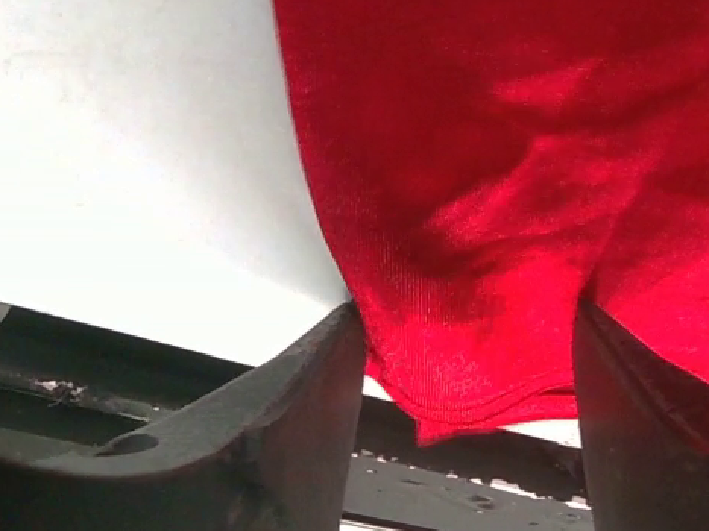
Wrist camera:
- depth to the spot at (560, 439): 7.2 inches
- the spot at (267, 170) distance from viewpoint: 4.9 inches
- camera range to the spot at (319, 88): 4.3 inches
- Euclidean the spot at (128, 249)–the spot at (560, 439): 4.9 inches
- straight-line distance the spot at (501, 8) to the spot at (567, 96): 0.7 inches
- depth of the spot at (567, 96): 4.0 inches
